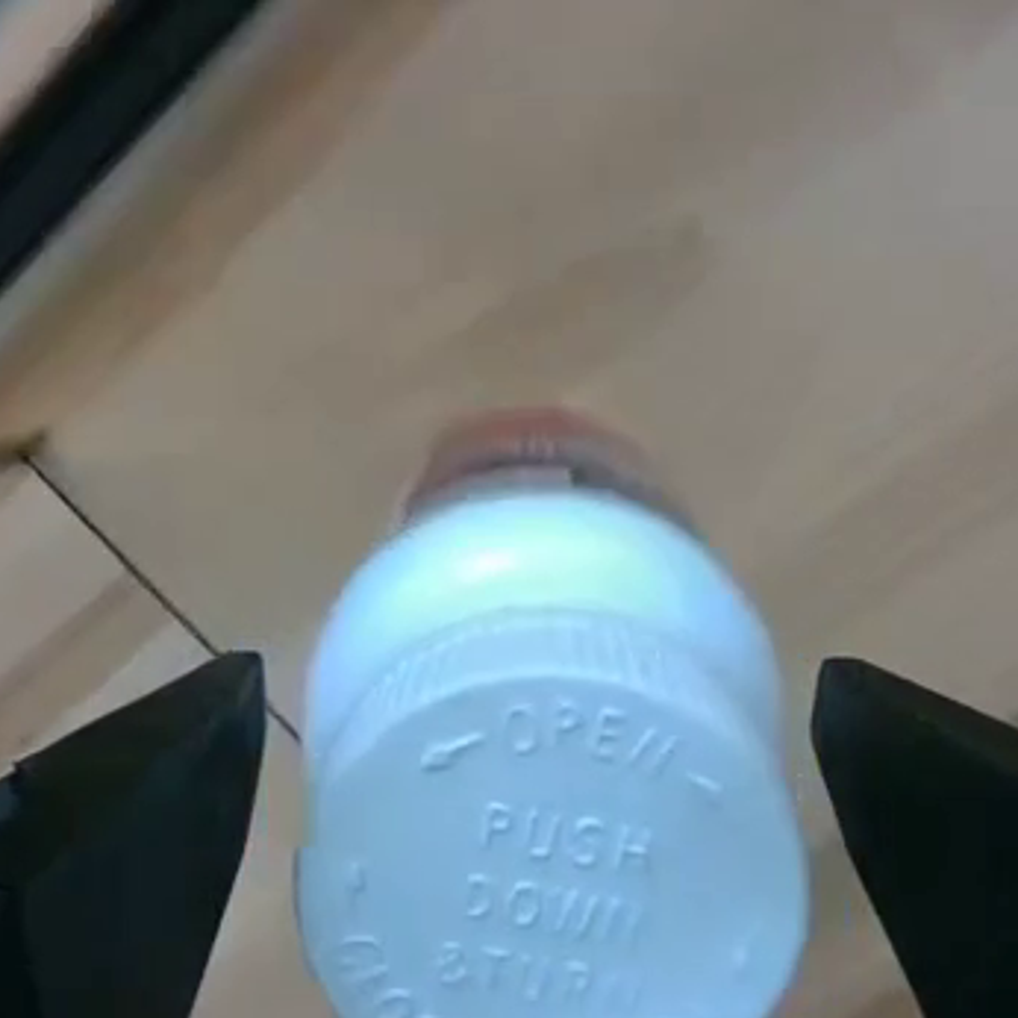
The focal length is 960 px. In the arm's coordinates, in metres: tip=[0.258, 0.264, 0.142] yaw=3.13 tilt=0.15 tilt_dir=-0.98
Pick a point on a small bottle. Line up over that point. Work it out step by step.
Small bottle: at (557, 881)
Spot straight below the gripper: (561, 702)
Error right in the picture: about 0.000 m
Error up in the picture: about -0.010 m
Picture right, in the arm's axes = (cos(yaw), sin(yaw)) = (cos(3.13), sin(3.13)) = (-1.000, 0.012)
Picture up, in the arm's axes = (-sin(yaw), cos(yaw)) = (-0.012, -1.000)
Move = error right * picture right + error up * picture up = 0.000 * (-1.000, 0.012) + (-0.010) * (-0.012, -1.000) = (0.000, 0.010) m
New position = tip + move = (0.258, 0.264) + (0.000, 0.010) = (0.258, 0.274) m
Length of the move = sqrt(0.000^2 + 0.010^2) = 0.010 m
Lined up to begin with (within 0.02 m)? 0.010 < 0.02, so yes
